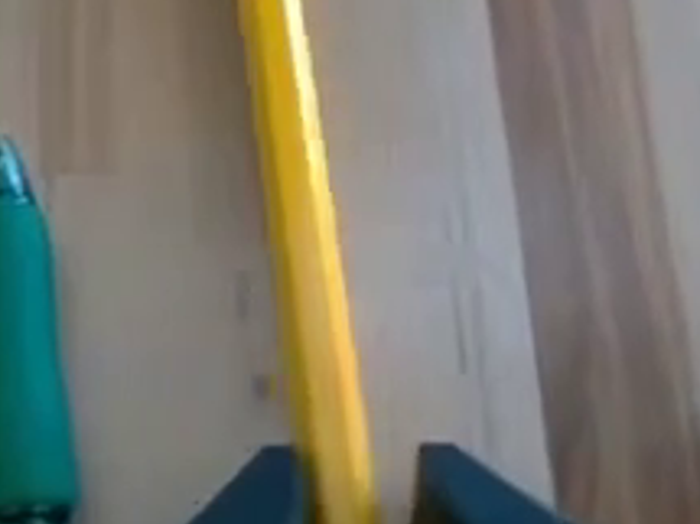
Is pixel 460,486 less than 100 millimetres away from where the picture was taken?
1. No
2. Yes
2
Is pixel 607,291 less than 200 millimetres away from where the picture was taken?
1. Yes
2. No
1
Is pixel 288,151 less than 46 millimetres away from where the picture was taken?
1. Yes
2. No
2
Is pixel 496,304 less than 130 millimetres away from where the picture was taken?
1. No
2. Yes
2
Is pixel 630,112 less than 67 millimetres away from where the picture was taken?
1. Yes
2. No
2
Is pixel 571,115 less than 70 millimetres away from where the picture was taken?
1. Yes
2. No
2
